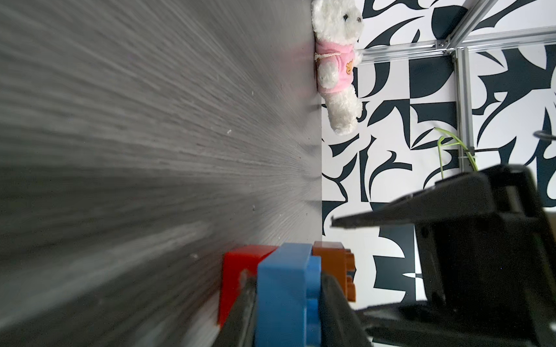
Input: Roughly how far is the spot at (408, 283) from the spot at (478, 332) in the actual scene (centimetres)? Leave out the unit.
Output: 69.3
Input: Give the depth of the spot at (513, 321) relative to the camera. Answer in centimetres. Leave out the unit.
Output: 9.9
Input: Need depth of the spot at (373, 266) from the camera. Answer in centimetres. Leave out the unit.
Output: 69.4
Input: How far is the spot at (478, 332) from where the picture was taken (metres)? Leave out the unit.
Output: 0.096
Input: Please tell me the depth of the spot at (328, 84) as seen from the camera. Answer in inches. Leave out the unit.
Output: 18.9
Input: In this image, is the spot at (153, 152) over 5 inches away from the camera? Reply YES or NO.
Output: NO.
